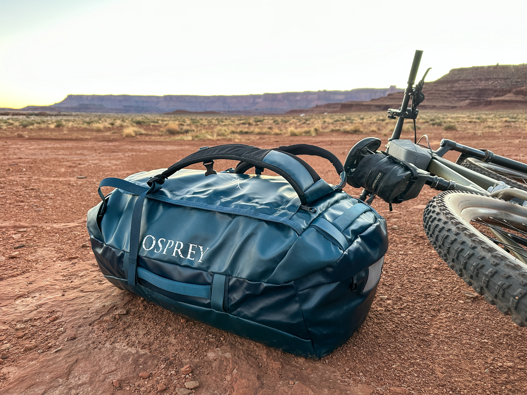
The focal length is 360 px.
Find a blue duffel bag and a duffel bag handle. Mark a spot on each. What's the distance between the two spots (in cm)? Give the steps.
Blue duffel bag: at (245, 245), depth ≈ 70.0 cm
Duffel bag handle: at (267, 161), depth ≈ 74.4 cm
Offset in the image plane ≈ 17.3 cm
Depth offset = 74.4 - 70.0 = 4.4 cm
Distance = sqrt(offset in the image plane^2 + depth offset^2) = sqrt(17.3^2 + 4.4^2) = 17.9 cm
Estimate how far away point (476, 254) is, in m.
0.674
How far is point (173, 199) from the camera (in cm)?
79.6
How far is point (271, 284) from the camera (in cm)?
67.1
